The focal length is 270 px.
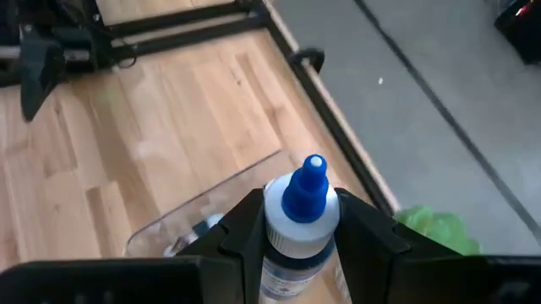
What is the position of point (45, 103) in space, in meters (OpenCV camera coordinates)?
(-0.374, -0.081, 0.439)

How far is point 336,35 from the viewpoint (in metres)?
1.90

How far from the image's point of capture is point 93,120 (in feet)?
1.45

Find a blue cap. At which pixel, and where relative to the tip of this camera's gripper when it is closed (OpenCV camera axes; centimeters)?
[302,214], offset (-0.2, 0.1, -2.2)

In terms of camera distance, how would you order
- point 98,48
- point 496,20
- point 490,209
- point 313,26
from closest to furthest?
point 98,48 → point 490,209 → point 313,26 → point 496,20

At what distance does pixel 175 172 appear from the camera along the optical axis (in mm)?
432

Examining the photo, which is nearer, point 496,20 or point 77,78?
point 77,78

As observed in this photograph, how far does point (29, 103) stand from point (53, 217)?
8.06 inches

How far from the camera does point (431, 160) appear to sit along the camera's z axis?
1.61m

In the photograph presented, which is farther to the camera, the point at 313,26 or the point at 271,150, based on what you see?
the point at 313,26

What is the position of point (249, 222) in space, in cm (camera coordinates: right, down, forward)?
(-0.7, 1.9, 7.5)

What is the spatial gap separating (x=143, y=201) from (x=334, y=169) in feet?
1.03

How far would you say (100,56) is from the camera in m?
0.46

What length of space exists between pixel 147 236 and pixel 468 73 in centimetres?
234.2

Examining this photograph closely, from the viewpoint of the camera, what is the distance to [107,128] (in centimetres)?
44.1

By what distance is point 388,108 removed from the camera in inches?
67.23

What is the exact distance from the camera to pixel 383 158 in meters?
1.55

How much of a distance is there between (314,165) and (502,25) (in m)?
2.95
